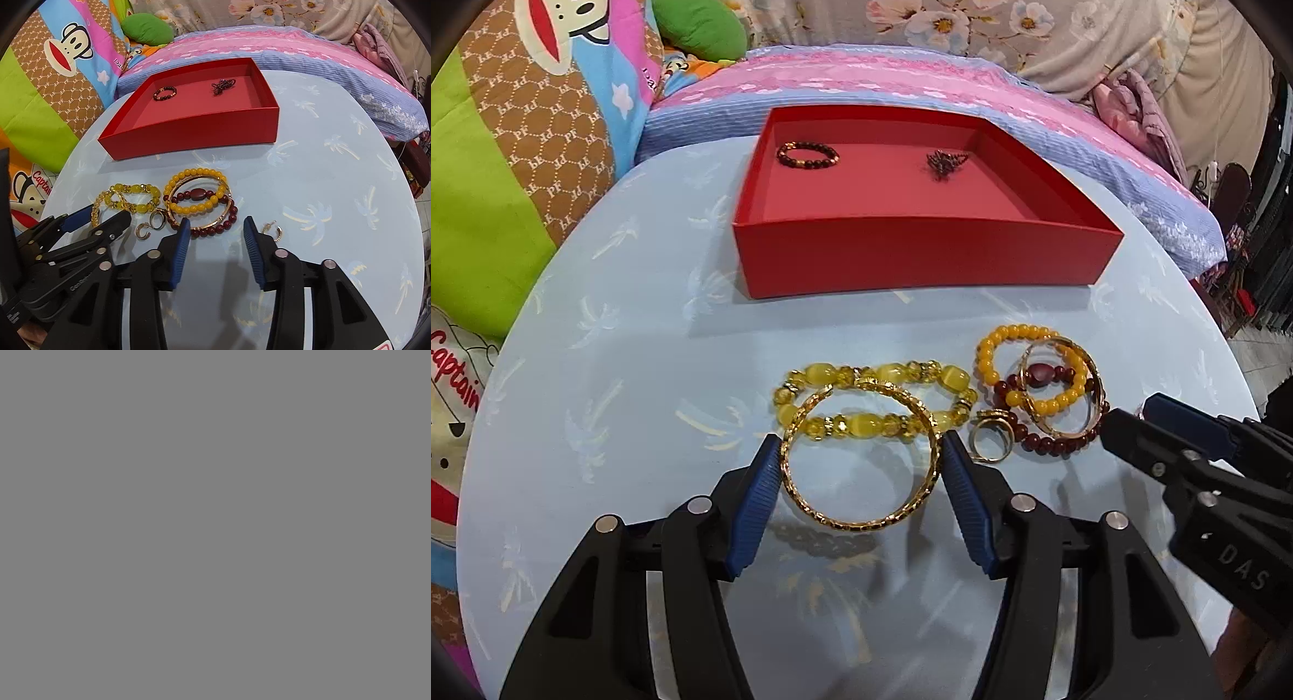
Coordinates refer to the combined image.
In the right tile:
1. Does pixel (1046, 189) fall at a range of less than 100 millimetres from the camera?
No.
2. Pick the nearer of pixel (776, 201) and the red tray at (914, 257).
The red tray at (914, 257).
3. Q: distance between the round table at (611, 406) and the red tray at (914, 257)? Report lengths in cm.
Roughly 17 centimetres.
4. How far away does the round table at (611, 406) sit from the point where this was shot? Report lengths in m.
I'd say 0.14 metres.
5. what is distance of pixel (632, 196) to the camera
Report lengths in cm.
Close to 26 centimetres.
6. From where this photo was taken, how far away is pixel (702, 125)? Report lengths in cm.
Depth: 35 centimetres.
